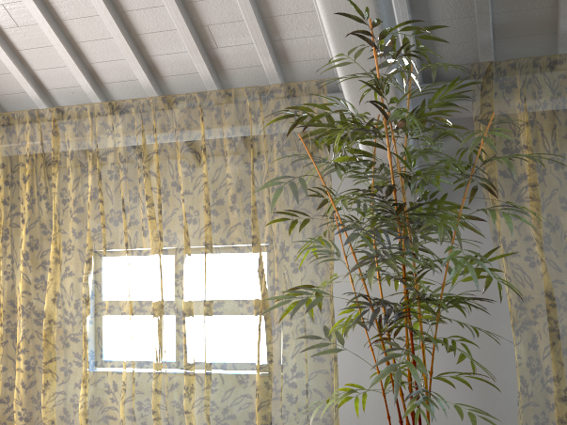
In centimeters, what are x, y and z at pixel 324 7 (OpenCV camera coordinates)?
(20, -99, 404)

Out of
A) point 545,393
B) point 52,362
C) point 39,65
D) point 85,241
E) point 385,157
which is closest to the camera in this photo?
point 385,157

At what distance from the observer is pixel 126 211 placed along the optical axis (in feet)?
46.2

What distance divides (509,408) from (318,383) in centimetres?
687

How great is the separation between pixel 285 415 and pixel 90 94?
300 inches

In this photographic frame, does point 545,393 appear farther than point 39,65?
Yes

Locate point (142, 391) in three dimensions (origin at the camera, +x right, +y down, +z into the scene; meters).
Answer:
(-2.31, 2.94, 13.50)

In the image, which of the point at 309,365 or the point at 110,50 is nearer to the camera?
the point at 110,50

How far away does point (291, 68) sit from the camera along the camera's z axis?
17.5 feet

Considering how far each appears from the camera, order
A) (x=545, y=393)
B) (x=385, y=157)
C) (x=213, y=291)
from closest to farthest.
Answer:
1. (x=385, y=157)
2. (x=545, y=393)
3. (x=213, y=291)

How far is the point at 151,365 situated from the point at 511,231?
10.9 meters

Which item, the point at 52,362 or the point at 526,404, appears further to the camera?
the point at 52,362

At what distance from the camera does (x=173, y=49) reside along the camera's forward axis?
17.2ft

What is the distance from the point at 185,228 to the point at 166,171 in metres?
5.24

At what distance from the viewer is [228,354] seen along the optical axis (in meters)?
13.1

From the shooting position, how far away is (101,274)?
46.8ft

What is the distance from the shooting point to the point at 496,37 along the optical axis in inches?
195

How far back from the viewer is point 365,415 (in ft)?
19.0

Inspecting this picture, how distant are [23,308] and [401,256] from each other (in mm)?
12044

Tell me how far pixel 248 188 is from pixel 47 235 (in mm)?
4078

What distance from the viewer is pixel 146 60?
5.37 metres

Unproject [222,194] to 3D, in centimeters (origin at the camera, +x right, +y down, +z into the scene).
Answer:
(-99, -30, 1340)

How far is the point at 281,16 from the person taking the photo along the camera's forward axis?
4929 millimetres
